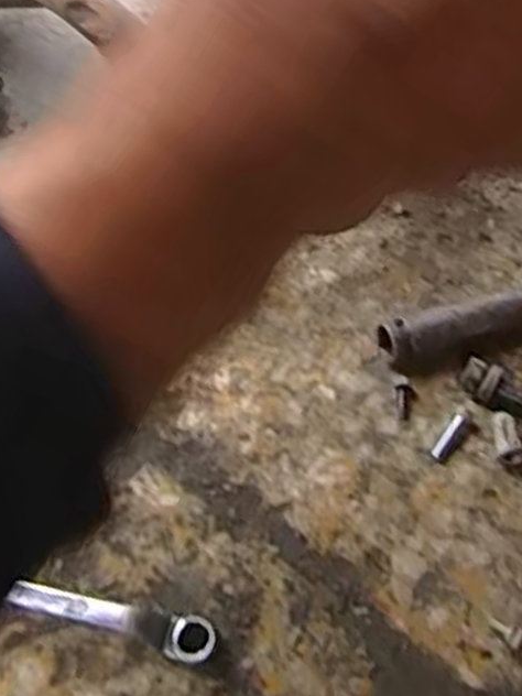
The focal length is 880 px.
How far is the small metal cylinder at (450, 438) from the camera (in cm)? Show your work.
Opposite edges: (467, 413), (435, 462)
True size ~ 2.8 cm
Size in the image = sqrt((467 - 435)**2 + (462 - 413)**2) = 59 px
Distance = focal length * true size / size in the image = 880 * 2.8 / 59 = 41.8 cm
